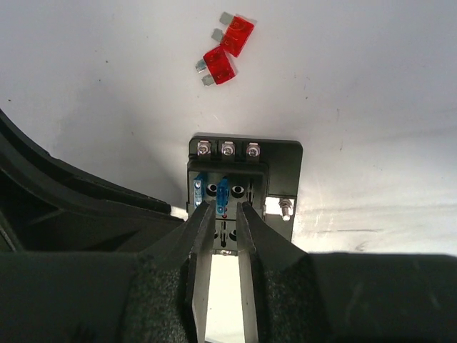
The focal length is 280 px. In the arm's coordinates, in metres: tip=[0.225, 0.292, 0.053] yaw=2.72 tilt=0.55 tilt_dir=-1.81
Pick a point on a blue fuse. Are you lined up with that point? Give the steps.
Blue fuse: pixel (223, 186)
Spot straight below the gripper: (224, 194)
Gap right in the picture ~ -0.001 m
Gap up in the picture ~ 0.005 m
Picture right, in the arm's axes = (cos(yaw), sin(yaw)) = (cos(2.72), sin(2.72)) = (-0.912, 0.409)
Picture up, in the arm's axes = (-sin(yaw), cos(yaw)) = (-0.409, -0.912)
Move = gap right * picture right + gap up * picture up = -0.001 * (-0.912, 0.409) + 0.005 * (-0.409, -0.912) = (-0.001, -0.005) m
Goal = tip + move = (0.225, 0.292) + (-0.001, -0.005) = (0.224, 0.287) m
Distance to move = sqrt((-0.001)**2 + (-0.005)**2) = 0.005 m
Lined up (within 0.02 m)? 0.005 < 0.02, so yes
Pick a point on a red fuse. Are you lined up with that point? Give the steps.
Red fuse: pixel (215, 60)
Spot straight below the gripper: (224, 194)
Gap right in the picture ~ -0.007 m
Gap up in the picture ~ 0.075 m
Picture right, in the arm's axes = (cos(yaw), sin(yaw)) = (cos(2.72), sin(2.72)) = (-0.912, 0.409)
Picture up, in the arm's axes = (-sin(yaw), cos(yaw)) = (-0.409, -0.912)
Move = gap right * picture right + gap up * picture up = -0.007 * (-0.912, 0.409) + 0.075 * (-0.409, -0.912) = (-0.024, -0.071) m
Goal = tip + move = (0.225, 0.292) + (-0.024, -0.071) = (0.201, 0.221) m
Distance to move = sqrt((-0.024)**2 + (-0.071)**2) = 0.075 m
Lined up (within 0.02 m)? 0.075 >= 0.02, so no
